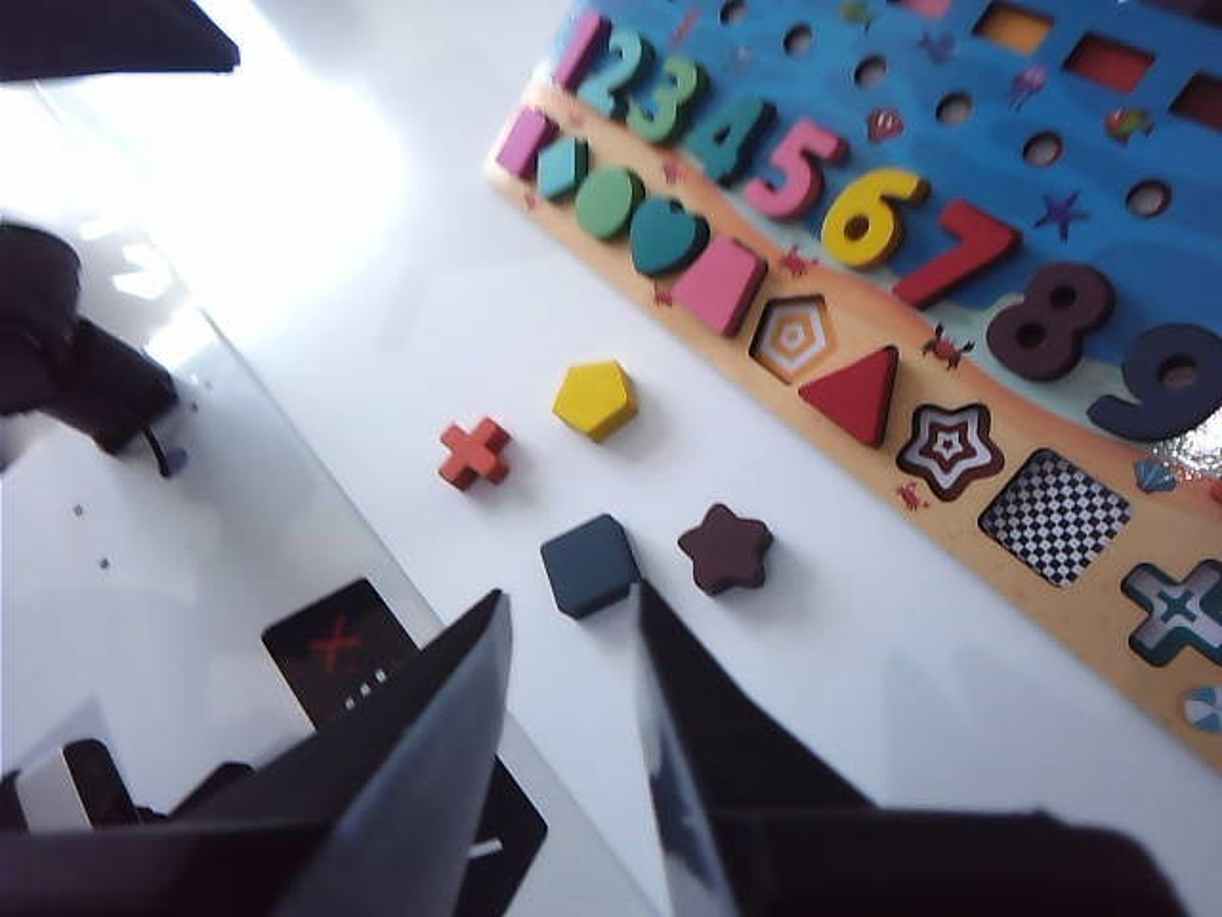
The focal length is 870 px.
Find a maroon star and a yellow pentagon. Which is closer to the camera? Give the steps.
Maroon star: at (728, 545), depth ≈ 31.7 cm
Yellow pentagon: at (596, 402), depth ≈ 36.9 cm
Comparison: 31.7 < 36.9
Closer to the camera: maroon star
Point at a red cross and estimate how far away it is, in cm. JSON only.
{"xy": [472, 459], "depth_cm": 38.3}
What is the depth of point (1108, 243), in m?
0.28
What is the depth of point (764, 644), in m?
0.30
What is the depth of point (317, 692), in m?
0.42
